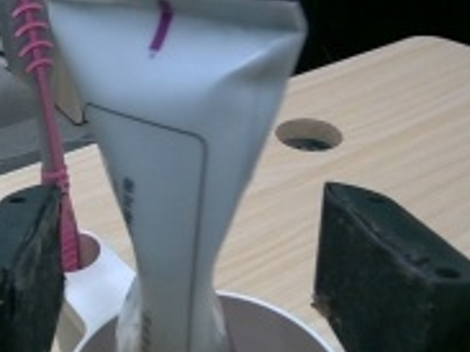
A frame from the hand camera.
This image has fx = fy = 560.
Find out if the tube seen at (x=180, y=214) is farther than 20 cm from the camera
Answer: no
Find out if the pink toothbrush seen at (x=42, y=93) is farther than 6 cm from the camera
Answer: yes
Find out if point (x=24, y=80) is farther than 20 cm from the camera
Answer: no
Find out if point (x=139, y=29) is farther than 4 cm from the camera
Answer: yes
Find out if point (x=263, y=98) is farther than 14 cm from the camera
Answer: no
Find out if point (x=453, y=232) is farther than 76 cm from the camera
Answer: no
